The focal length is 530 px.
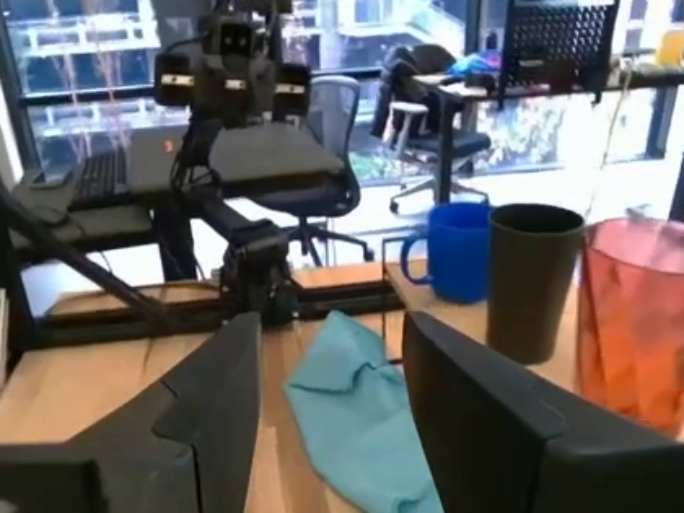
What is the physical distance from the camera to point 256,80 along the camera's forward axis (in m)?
0.623

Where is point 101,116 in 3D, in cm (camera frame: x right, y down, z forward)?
(-171.6, -100.0, 358.0)

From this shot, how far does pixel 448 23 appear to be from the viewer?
13.021 feet

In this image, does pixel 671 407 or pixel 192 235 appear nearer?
pixel 671 407

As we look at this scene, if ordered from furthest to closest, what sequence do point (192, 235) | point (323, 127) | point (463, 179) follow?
1. point (463, 179)
2. point (323, 127)
3. point (192, 235)

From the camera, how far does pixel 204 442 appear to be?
0.198 feet

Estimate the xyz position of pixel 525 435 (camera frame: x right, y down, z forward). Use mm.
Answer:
(21, 21, 64)

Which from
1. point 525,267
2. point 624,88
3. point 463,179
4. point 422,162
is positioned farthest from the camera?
point 463,179

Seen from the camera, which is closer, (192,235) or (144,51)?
(192,235)

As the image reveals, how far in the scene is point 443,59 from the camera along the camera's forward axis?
353.9 cm

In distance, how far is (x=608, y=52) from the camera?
2500mm

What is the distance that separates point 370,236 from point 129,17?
2.183m

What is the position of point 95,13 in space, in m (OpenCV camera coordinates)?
(-1.652, -1.626, 3.325)

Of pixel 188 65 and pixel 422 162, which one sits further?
pixel 422 162

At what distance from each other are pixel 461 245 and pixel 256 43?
355 millimetres

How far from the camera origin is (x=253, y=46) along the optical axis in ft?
2.109

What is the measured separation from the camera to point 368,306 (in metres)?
0.865

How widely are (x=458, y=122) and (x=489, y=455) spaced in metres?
3.680

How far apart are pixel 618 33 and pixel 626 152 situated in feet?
6.852

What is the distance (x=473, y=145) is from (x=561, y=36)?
1.156 m

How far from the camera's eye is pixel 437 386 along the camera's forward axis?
0.089 m

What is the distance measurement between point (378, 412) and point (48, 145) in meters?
3.809

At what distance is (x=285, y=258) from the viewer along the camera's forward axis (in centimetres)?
80.7
